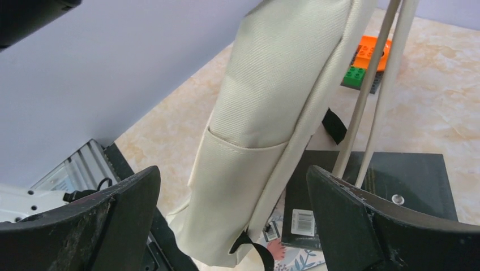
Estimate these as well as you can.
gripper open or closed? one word open
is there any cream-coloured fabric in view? Yes, there's a cream fabric item in view.
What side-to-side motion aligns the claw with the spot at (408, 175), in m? right: 0.241 m
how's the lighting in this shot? bright and fairly even
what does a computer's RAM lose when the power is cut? its stored data
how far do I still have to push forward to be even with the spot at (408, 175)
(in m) around 0.097 m
